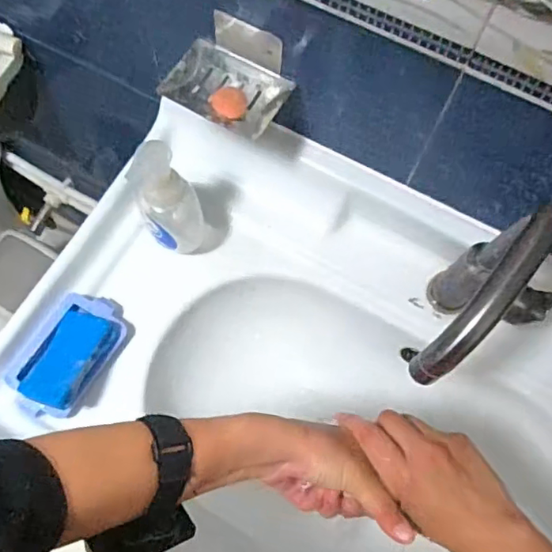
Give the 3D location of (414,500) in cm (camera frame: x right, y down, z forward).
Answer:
(10.0, 16.2, 39.4)

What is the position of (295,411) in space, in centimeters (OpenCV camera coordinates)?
(2.6, 18.4, 74.1)

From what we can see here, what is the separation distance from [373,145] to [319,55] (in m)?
0.107

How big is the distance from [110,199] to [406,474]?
0.436 metres

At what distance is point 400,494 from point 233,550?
229 mm

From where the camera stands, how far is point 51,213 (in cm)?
125.7

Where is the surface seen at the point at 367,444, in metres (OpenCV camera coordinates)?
(0.069, 0.128, 0.416)

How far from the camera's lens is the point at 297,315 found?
708 mm

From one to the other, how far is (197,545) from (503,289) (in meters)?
0.380

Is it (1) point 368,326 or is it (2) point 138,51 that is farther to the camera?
(2) point 138,51

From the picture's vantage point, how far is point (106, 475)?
0.299 m

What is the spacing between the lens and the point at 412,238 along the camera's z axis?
641mm

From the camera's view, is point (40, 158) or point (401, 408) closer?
point (401, 408)

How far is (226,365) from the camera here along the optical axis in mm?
709

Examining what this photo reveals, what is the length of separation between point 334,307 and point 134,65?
0.476 meters

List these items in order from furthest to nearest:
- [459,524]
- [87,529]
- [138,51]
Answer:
[138,51], [459,524], [87,529]

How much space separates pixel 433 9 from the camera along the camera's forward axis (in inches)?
16.93

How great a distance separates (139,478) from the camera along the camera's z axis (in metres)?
0.313

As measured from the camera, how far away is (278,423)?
0.391 meters

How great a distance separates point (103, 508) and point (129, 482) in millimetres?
20

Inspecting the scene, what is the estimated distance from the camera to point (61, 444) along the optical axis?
29.5 cm

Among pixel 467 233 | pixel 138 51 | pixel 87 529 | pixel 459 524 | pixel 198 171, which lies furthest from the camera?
pixel 138 51
